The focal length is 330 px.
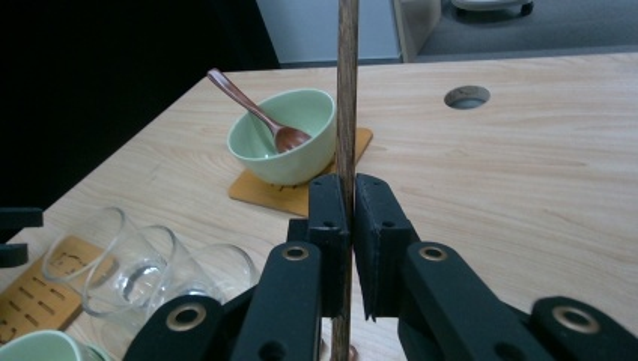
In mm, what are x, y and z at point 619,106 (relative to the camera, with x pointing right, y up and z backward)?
(283, 70, -305)

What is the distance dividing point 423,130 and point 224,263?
25.4 centimetres

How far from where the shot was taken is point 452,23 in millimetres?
1825

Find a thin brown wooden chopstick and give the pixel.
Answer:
[346,91]

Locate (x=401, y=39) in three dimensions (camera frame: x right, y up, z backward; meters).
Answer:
(0.392, 0.665, -1.541)

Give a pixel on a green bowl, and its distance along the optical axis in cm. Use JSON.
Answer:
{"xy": [288, 169], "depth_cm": 31.4}

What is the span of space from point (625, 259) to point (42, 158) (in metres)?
1.589

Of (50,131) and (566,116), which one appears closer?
(566,116)

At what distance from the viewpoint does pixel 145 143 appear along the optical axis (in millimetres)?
571

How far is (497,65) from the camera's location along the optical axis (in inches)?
16.19

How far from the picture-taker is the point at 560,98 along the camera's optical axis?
13.23 inches

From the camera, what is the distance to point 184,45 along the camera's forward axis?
156.6 cm

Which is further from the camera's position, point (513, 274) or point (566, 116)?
point (566, 116)

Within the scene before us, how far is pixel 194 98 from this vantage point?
643mm

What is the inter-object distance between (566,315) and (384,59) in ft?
5.753

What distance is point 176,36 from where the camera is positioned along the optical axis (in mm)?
1522

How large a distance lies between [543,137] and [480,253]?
144 mm

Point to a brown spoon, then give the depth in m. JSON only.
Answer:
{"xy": [249, 109], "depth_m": 0.377}

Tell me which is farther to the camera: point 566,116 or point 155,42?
point 155,42

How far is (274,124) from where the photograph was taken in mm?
368
